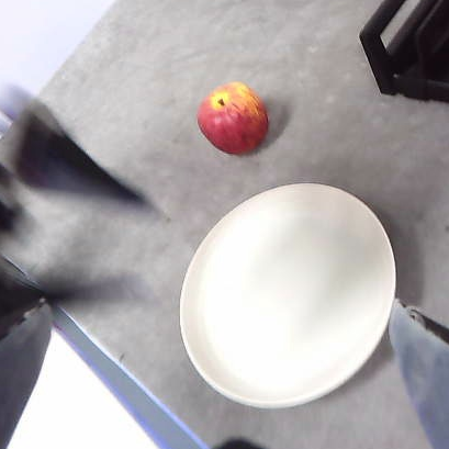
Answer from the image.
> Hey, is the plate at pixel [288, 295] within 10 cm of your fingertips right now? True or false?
false
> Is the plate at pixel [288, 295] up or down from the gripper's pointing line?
You'd move down.
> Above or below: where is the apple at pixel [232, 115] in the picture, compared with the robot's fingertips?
The apple at pixel [232, 115] appears above the robot's fingertips in the picture.
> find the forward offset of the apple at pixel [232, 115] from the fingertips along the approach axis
It's 40.4 cm.
